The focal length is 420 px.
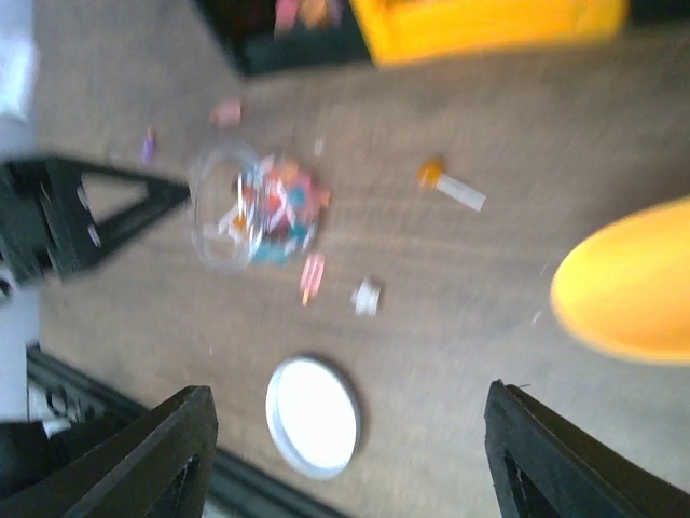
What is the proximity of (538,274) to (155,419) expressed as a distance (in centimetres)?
20.6

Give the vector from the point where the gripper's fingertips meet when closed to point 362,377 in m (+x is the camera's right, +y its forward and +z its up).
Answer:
(0.012, 0.201, -0.049)

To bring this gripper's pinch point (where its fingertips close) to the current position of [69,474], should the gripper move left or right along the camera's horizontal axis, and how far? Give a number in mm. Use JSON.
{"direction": "left", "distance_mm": 40}

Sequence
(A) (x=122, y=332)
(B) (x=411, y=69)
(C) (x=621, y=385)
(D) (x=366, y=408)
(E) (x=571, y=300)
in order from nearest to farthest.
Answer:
(E) (x=571, y=300)
(C) (x=621, y=385)
(B) (x=411, y=69)
(D) (x=366, y=408)
(A) (x=122, y=332)

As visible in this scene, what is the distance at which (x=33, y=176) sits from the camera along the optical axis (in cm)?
21.3

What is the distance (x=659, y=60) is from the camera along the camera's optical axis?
19.1 centimetres

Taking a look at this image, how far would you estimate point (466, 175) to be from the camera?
0.808 ft

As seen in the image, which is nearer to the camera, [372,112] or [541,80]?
[541,80]

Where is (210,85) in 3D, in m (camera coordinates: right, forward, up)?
(-0.119, 0.377, 0.156)

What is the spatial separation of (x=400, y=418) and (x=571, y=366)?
0.372 ft

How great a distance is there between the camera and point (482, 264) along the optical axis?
0.24 metres

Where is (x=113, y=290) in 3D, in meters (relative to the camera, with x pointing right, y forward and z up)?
(-0.274, 0.499, -0.038)

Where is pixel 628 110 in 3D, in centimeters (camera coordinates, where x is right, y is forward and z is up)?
(13.6, 19.9, 7.1)

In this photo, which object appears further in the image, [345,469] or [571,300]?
[345,469]

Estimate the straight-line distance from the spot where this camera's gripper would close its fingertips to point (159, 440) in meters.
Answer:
0.04

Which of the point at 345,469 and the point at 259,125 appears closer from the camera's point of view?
the point at 345,469

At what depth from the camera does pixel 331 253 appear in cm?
30.6

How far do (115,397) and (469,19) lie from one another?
0.53m

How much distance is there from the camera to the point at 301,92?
0.32 metres

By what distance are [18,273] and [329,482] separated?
0.25m

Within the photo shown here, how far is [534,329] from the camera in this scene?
0.750 feet

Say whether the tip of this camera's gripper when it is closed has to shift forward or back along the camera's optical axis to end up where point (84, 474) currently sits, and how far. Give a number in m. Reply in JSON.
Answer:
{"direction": "back", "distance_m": 0.037}

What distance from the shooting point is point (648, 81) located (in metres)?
0.19

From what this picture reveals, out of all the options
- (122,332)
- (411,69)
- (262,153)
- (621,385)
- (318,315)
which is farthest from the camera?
(122,332)

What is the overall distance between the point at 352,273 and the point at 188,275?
194 mm

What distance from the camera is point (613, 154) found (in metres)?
0.20

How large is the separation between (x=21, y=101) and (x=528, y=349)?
0.77m
